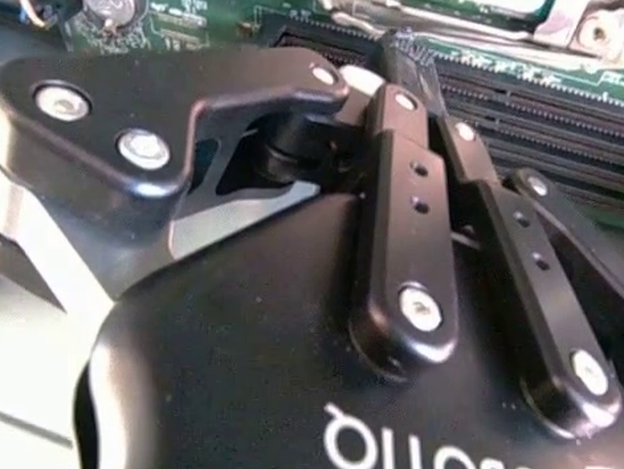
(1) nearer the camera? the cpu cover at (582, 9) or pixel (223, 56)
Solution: pixel (223, 56)
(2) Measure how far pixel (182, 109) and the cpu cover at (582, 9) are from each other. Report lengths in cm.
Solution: 10.4 cm
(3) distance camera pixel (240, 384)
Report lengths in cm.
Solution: 5.3 cm
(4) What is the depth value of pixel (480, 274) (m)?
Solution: 0.081 m
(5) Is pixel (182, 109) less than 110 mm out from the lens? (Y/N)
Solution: Y
